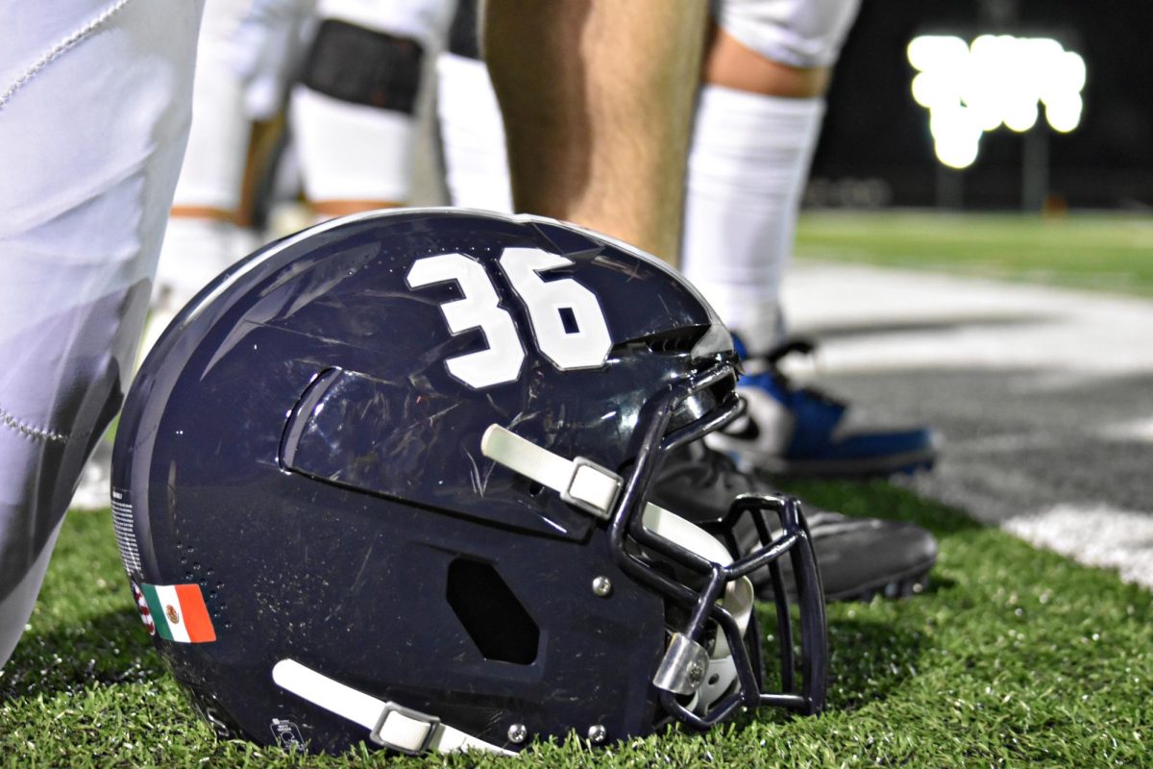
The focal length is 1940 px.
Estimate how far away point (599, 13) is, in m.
1.213
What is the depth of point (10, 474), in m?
1.012
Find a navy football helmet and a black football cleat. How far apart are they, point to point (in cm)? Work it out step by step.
Navy football helmet: pixel (448, 498), depth ≈ 96.3 cm
Black football cleat: pixel (830, 533), depth ≈ 125.4 cm
Gap in the image plane ≈ 23.2 cm
Depth gap = 125.4 − 96.3 = 29.1 cm
Straight-line distance = √(gap in the image plane² + depth gap²) = √(23.2² + 29.1²) = 37.2 cm
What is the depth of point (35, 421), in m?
1.013
